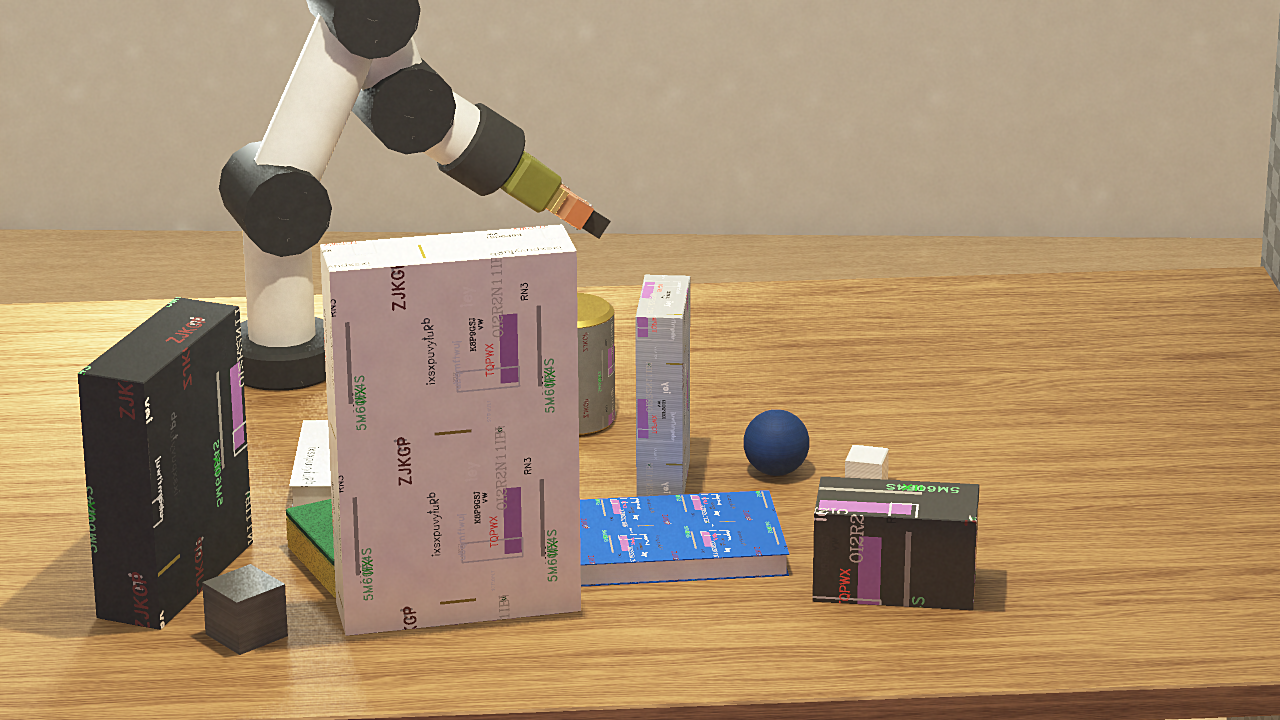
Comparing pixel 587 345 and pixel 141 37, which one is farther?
pixel 141 37

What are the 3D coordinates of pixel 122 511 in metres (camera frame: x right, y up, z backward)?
(-0.399, -0.117, -2.596)

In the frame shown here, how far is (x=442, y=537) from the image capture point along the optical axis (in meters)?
2.601

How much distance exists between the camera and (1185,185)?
5.880 metres

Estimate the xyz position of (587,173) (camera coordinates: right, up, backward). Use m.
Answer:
(-0.092, 0.327, -5.904)

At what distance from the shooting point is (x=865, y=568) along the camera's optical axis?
264.9 centimetres

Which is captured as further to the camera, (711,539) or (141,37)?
(141,37)

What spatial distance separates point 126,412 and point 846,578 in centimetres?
57.7

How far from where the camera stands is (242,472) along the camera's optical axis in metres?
2.727

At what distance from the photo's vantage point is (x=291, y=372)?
9.961 ft

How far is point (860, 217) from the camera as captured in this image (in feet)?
19.429

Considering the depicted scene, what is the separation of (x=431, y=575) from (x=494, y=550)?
2.07 inches

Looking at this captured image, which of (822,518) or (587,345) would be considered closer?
(822,518)

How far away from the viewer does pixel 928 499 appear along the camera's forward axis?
8.713 ft

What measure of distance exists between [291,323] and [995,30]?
9.632 feet

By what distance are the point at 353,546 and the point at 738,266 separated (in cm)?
325.4

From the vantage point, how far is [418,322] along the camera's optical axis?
8.286 feet

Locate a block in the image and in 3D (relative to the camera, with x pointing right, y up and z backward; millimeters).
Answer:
(245, 609), at (-303, -191, -2580)
